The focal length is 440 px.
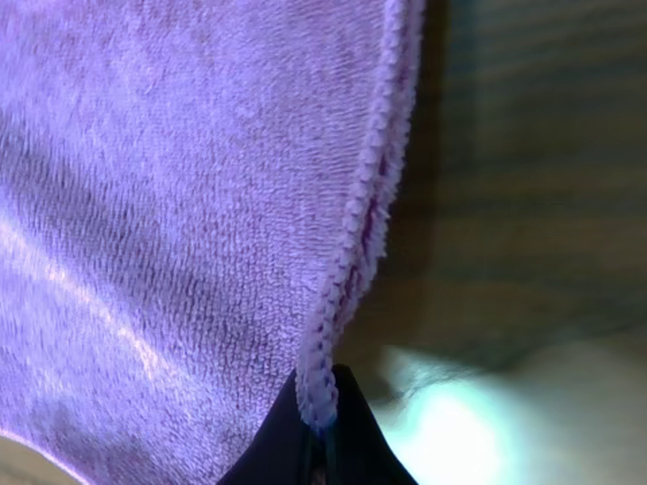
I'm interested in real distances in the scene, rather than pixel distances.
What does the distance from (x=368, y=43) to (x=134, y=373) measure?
112 millimetres

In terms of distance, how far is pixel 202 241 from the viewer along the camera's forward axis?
114 mm

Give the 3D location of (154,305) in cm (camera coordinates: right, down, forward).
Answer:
(-4.7, 1.8, 12.2)

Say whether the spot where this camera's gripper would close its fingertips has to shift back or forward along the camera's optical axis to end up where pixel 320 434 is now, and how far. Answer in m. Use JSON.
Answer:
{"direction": "back", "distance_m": 0.027}

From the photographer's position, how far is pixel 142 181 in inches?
4.70

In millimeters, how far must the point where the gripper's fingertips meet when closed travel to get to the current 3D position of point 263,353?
20

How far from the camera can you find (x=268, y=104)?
103mm

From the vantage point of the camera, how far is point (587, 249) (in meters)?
0.09

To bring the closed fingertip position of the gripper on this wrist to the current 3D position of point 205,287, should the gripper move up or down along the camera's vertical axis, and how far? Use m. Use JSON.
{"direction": "up", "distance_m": 0.023}

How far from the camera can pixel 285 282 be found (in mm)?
106

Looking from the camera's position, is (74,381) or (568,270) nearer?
(568,270)

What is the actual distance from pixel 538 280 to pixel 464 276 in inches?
0.59

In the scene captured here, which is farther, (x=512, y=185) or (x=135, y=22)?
(x=135, y=22)

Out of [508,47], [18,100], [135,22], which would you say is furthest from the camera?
[18,100]

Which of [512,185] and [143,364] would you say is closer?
[512,185]

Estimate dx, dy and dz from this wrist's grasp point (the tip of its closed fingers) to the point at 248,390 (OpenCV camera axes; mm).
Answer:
(-18, 3, 17)

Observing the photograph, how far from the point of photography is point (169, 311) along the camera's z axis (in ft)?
0.40

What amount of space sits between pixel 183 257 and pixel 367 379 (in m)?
0.06

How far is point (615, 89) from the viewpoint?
81 mm

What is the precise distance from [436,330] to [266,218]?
4.8 cm

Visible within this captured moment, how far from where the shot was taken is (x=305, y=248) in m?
0.10

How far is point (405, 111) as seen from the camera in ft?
0.31

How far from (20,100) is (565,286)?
15.9 cm

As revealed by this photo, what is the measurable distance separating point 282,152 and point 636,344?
0.280ft

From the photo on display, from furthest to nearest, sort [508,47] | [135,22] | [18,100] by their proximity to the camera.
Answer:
[18,100] → [135,22] → [508,47]

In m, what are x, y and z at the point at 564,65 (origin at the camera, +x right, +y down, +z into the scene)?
(0.046, -0.034, 0.083)

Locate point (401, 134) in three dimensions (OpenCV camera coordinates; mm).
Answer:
(17, -24, 95)
